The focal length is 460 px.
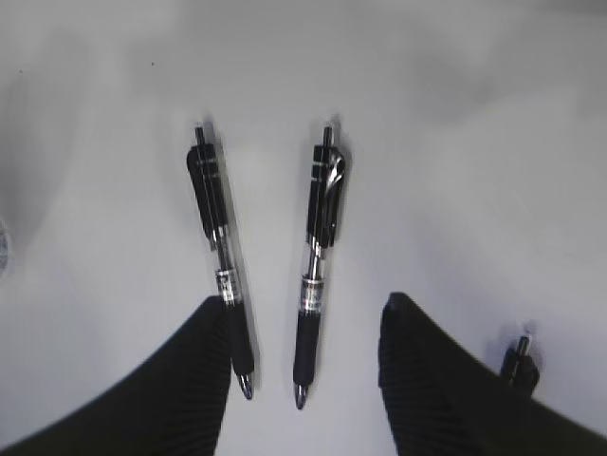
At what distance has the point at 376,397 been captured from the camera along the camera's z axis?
0.801 feet

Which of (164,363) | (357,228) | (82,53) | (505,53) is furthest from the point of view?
(82,53)

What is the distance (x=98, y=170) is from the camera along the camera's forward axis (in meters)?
0.266

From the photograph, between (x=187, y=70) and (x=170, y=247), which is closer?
(x=187, y=70)

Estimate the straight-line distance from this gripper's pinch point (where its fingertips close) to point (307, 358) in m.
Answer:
0.131

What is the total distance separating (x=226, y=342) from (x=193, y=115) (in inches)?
6.26

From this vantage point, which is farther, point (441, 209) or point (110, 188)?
point (110, 188)

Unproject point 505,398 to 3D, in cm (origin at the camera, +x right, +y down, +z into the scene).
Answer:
(3.1, 2.9, 7.3)

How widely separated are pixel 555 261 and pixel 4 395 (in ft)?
1.157

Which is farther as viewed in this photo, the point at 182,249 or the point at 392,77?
the point at 182,249

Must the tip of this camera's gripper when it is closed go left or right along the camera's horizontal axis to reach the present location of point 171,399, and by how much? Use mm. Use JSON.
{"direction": "left", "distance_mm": 20}

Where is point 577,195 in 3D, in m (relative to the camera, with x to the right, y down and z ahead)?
(0.117, -0.006, 0.202)

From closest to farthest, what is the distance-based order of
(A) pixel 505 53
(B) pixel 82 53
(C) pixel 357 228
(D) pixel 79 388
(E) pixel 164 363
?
1. (E) pixel 164 363
2. (A) pixel 505 53
3. (C) pixel 357 228
4. (B) pixel 82 53
5. (D) pixel 79 388

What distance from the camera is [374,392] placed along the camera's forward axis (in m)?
0.244

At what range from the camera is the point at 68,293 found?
288 mm

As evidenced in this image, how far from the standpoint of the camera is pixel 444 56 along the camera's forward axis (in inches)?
8.14

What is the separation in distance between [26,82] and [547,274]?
0.294 metres

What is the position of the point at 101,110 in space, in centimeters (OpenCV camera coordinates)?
(-11.2, -5.4, 25.9)

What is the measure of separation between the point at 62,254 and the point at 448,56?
0.243 m

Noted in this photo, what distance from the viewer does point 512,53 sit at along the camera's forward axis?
200 millimetres

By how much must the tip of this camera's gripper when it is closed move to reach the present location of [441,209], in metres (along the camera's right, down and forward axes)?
(0.065, -0.025, 0.097)

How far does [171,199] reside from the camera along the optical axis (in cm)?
25.6

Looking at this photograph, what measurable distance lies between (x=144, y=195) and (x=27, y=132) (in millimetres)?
83

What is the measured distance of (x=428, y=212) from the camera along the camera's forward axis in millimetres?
220

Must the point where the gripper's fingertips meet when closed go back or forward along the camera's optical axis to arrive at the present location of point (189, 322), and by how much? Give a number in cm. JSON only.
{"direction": "back", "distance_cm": 2.4}

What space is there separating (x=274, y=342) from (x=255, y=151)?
0.104 meters

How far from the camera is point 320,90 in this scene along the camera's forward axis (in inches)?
8.82
